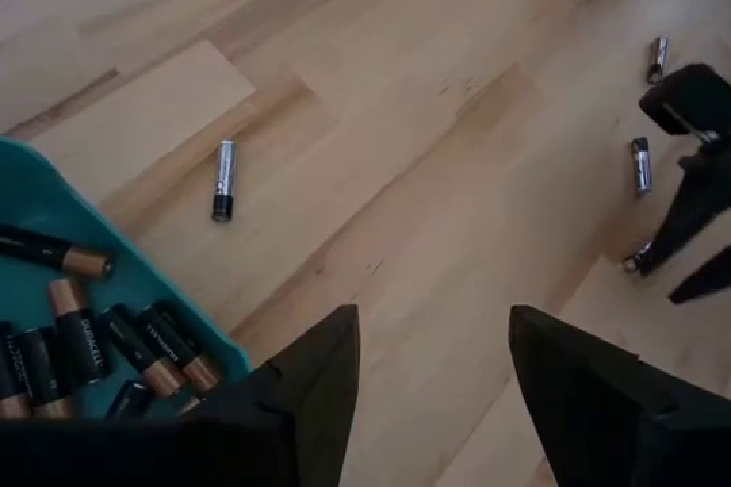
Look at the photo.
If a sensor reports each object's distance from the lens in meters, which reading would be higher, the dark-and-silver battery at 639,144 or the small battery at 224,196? The dark-and-silver battery.
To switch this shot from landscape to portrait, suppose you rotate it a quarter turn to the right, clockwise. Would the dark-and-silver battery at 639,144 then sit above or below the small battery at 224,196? Below.
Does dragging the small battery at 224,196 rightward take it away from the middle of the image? No.
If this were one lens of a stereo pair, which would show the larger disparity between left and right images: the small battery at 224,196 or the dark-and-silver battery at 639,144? The small battery.
